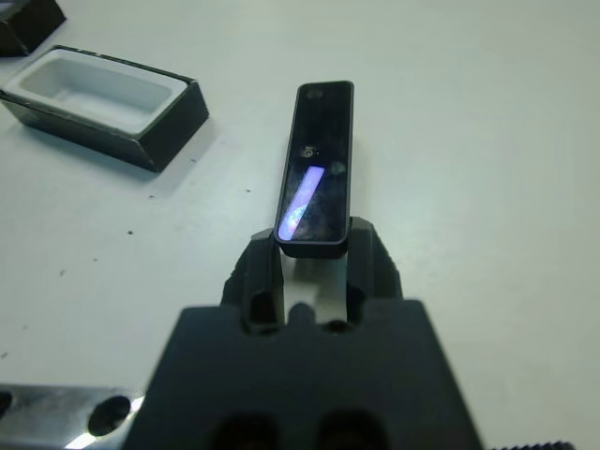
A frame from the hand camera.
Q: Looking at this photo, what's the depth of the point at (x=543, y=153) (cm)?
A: 16.5 centimetres.
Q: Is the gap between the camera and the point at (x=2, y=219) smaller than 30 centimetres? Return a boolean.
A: True
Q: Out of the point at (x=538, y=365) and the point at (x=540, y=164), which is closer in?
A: The point at (x=538, y=365).
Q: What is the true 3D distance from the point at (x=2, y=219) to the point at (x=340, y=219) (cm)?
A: 17.9 centimetres.
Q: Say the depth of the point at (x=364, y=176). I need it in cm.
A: 15.6 centimetres.
